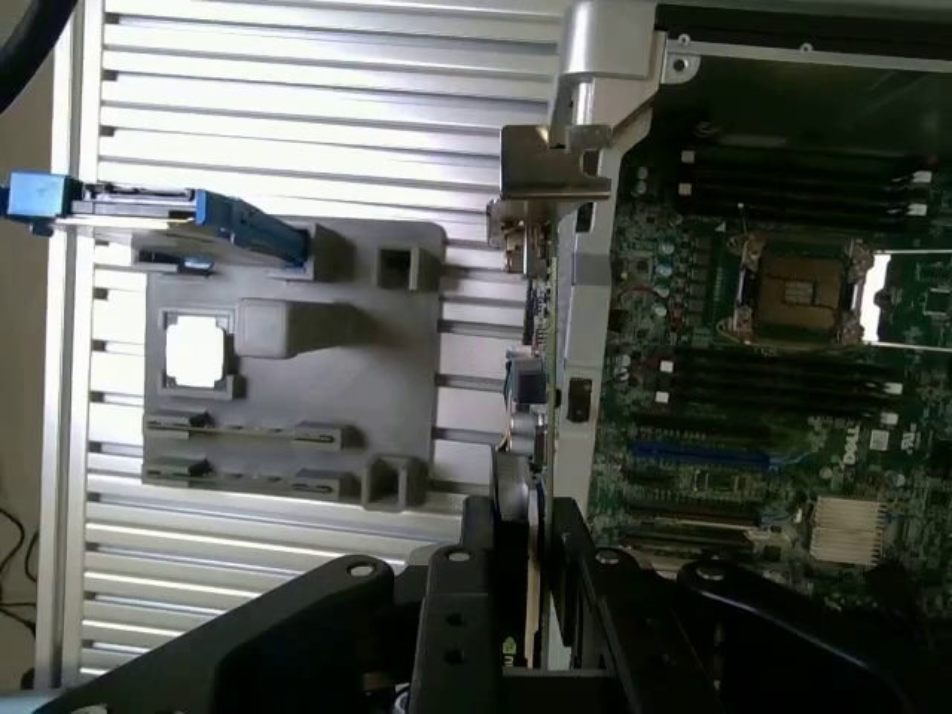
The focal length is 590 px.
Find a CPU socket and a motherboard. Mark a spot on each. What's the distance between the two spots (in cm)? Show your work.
CPU socket: pixel (798, 283), depth ≈ 38.7 cm
Motherboard: pixel (775, 420), depth ≈ 39.6 cm
Offset in the image plane ≈ 9.3 cm
Depth offset = 39.6 − 38.7 = 0.9 cm
Total distance = √(offset in the image plane² + depth offset²) = √(9.3² + 0.9²) = 9.3 cm
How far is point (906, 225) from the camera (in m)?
0.380
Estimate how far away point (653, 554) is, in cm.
40.9
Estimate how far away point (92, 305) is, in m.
0.441
